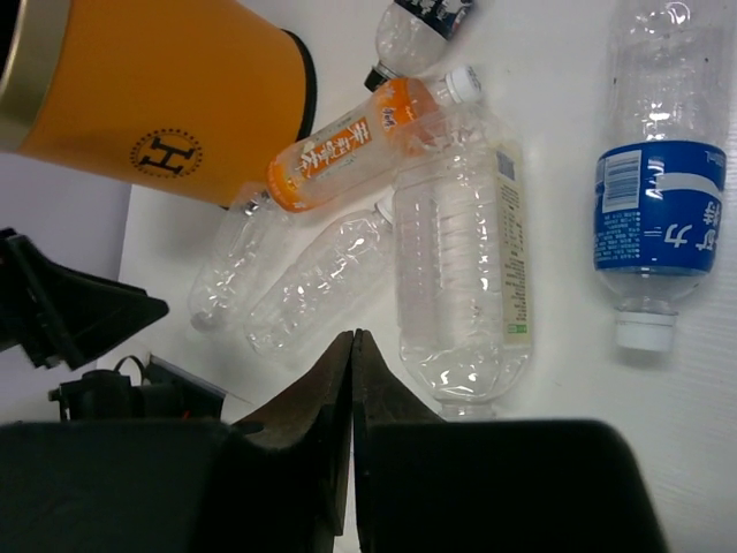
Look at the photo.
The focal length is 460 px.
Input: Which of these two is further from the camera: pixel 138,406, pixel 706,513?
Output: Pixel 138,406.
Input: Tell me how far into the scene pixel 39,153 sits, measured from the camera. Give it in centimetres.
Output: 38.8 cm.
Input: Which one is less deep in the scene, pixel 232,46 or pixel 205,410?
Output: Pixel 232,46.
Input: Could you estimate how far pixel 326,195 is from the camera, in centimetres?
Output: 44.2 cm.
